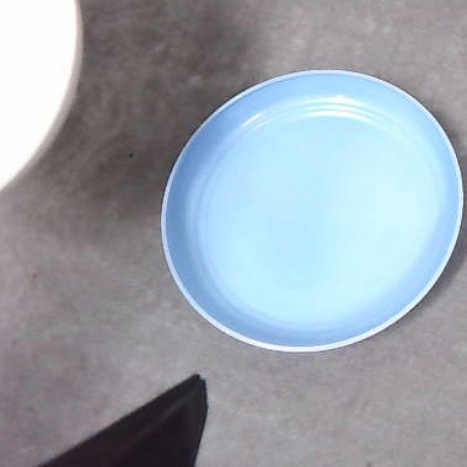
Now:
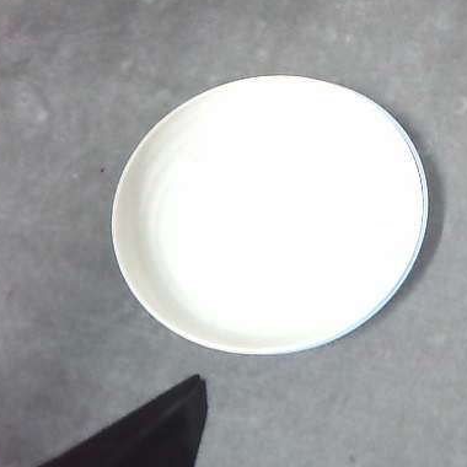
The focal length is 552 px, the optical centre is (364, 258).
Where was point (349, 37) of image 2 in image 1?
[388, 28]
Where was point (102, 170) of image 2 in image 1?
[130, 155]
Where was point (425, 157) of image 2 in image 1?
[461, 159]
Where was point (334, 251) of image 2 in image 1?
[362, 251]
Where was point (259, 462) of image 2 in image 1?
[276, 462]
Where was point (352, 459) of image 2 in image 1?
[369, 465]
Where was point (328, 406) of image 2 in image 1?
[348, 409]
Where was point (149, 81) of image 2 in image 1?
[182, 66]
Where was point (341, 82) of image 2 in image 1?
[377, 76]
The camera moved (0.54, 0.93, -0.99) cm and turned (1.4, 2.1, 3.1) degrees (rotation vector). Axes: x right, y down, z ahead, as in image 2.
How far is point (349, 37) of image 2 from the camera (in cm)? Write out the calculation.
Same point in image 1: (388, 28)
Lens distortion: small
Without the rotation = (388, 28) rotated by (-1.4, -2.1, -3.1) degrees = (356, 43)
Parallax in x = 356 − 349 = 7 px, too small to triangulate
Depth ≈ 44.6 cm
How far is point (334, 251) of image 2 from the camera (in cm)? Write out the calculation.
Same point in image 1: (362, 251)
Lens distortion: small
Without the rotation = (362, 251) rotated by (-1.4, -2.1, -3.1) degrees = (342, 265)
Parallax in y = 265 − 251 = 14 px
Pixels from centre = 265 − 258 = 7 px
Depth = (focal length × move down − pixels from centre × move ahead) / parallax = (552 × 0.93 − 7 × (-0.99)) / 14 = (513.36 − (-6.93)) / 14 = 520.29 / 14 = 37.2 cm
